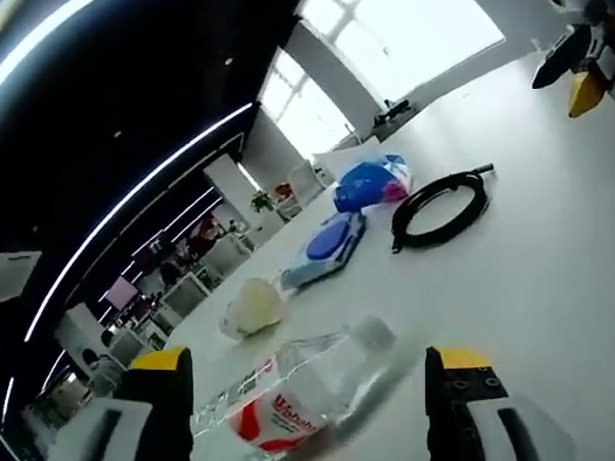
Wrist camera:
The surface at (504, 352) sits 0.3 ft from the camera.
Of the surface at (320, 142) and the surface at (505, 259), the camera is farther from the surface at (320, 142).
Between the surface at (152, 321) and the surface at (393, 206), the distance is 15.1 ft.
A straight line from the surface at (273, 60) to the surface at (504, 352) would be 16.2 ft long.
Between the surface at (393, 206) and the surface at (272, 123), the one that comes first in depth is the surface at (393, 206).
